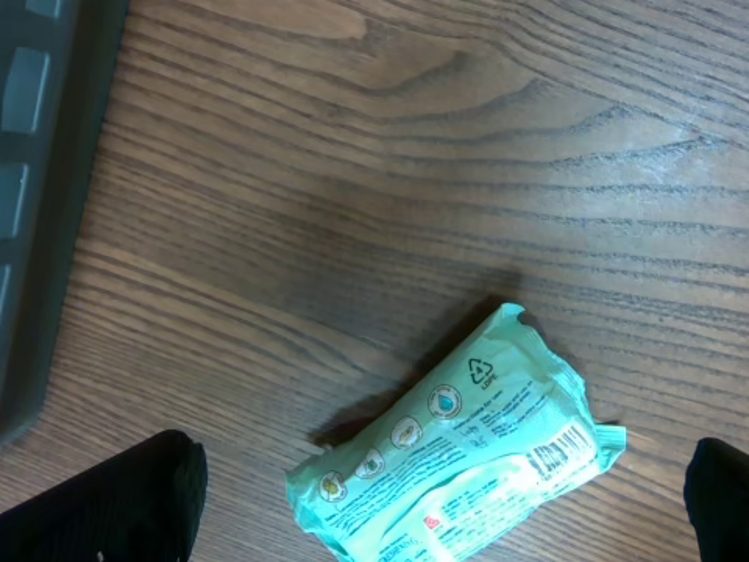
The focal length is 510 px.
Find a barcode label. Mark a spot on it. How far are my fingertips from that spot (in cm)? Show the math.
Where the fingertips would meet: pixel (435, 461), depth ≈ 9.5 cm
Barcode label: pixel (567, 453), depth ≈ 19.7 cm
Ahead = object depth - fingertip depth = 19.7 - 9.5 = 10.2 cm
Right of the fingertips ≈ 5.0 cm
Down from the fingertips ≈ 3.3 cm
Distance = √(ahead² + right² + down²) = √(10.2² + 5.0² + 3.3²) = 11.8 cm
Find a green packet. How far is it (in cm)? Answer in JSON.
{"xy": [487, 442], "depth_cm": 19.3}
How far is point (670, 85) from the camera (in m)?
0.185
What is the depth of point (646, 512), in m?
0.220
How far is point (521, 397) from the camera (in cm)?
18.9
